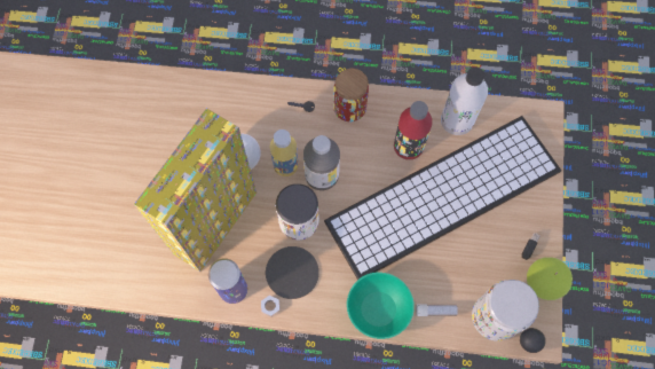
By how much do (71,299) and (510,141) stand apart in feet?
2.849

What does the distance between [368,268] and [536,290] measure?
0.291 metres

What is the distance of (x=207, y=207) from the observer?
1151mm

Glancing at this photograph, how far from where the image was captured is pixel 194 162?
41.79 inches

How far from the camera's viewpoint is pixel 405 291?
126.8 cm

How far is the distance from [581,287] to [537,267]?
2.963ft

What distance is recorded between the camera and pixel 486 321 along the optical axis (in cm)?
119.4

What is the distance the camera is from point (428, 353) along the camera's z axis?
2.007 meters

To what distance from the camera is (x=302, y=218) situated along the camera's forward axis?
1231 millimetres

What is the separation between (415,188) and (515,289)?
280mm

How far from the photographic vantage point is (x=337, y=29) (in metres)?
2.359

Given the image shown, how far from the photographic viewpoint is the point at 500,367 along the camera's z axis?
1996 millimetres

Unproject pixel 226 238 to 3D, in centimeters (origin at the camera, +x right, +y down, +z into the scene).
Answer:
(-18.9, 10.2, 133.1)

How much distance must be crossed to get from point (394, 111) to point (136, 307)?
61.6 cm

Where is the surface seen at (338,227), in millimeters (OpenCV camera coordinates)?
(20, 79, 1325)

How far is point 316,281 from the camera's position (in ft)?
4.268

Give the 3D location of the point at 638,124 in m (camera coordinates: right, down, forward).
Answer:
(0.941, -0.181, 2.245)
